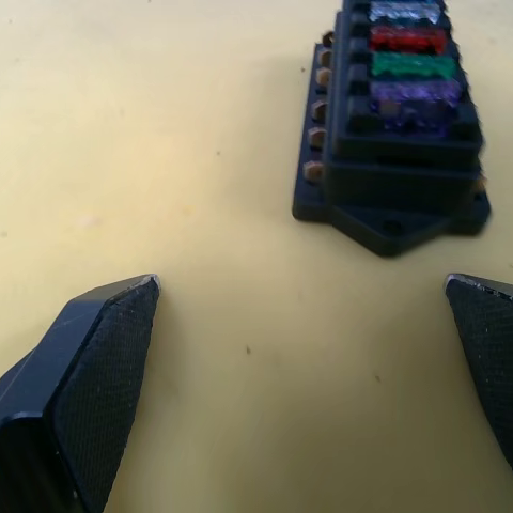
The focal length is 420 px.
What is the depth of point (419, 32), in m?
0.116
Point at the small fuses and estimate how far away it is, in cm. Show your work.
Position in the image: (413, 65)
Edges: (372, 64), (455, 66)
Apparent size = √((455 − 372)² + (66 − 64)²) = 83 px
True size ≈ 2.1 cm
Depth = focal length × true size ÷ apparent size = 420 × 2.1 ÷ 83 = 10.6 cm
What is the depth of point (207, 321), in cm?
10.1
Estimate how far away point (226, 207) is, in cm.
12.0
